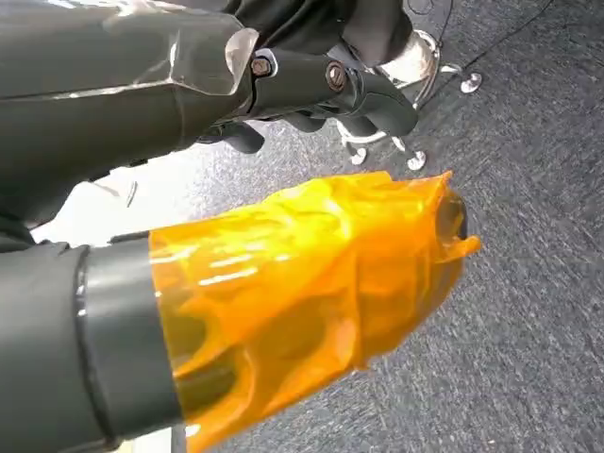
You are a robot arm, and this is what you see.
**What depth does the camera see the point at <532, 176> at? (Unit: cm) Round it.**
71cm.

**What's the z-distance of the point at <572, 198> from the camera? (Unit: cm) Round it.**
65cm.

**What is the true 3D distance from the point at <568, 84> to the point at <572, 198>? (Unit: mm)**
224mm.

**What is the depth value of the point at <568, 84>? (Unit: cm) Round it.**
71cm.

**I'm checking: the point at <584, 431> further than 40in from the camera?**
No.

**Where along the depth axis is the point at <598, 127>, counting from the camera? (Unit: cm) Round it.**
65cm.

